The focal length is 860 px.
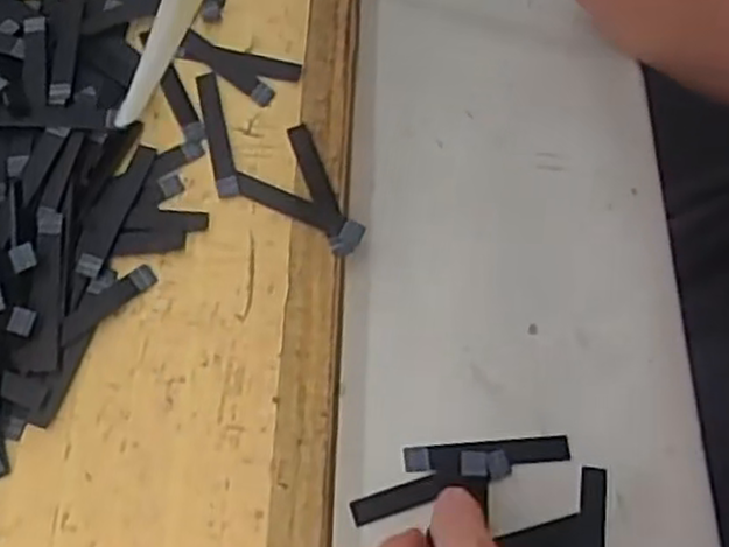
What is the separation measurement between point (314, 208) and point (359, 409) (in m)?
0.081

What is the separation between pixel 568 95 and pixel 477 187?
2.43 inches

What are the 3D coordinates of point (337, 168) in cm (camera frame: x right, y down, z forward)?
(-1.1, -4.4, 35.4)

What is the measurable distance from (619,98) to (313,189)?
0.470 ft

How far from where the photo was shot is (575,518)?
326 millimetres

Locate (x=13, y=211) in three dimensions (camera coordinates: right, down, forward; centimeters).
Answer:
(-13.3, -2.4, 31.7)

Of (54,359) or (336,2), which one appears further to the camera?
(336,2)

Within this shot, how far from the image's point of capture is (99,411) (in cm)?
32.5

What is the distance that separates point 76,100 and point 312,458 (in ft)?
0.569

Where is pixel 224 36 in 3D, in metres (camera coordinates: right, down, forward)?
(-0.063, -0.107, 0.373)

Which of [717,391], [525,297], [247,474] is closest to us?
[247,474]

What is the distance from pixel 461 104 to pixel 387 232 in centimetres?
7.0

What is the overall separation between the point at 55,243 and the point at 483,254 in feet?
0.565

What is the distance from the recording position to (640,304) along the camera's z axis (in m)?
0.350

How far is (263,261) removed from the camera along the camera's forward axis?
342 millimetres

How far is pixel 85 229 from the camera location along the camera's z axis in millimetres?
341

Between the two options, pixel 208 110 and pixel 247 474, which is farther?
pixel 208 110

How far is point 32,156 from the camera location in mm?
334

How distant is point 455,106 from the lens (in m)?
0.378

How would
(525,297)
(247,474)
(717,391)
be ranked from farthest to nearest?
1. (717,391)
2. (525,297)
3. (247,474)

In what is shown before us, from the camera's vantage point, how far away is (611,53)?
38.6cm

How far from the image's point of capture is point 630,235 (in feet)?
1.181

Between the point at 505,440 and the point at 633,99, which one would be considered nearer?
the point at 505,440
